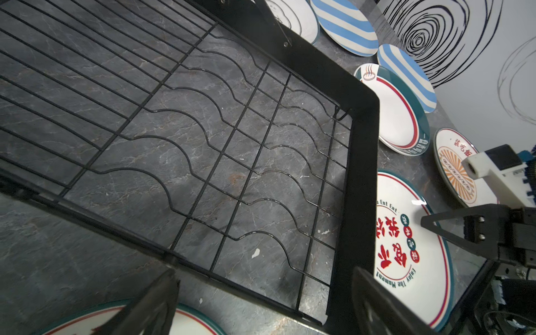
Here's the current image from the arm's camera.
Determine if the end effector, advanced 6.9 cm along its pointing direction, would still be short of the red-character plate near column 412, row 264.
Yes
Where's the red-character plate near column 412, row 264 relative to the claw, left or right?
Pretty sure it's right.
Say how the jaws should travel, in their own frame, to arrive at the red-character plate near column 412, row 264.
The gripper should go 21.9 cm right, 15.8 cm down and 12.7 cm forward.
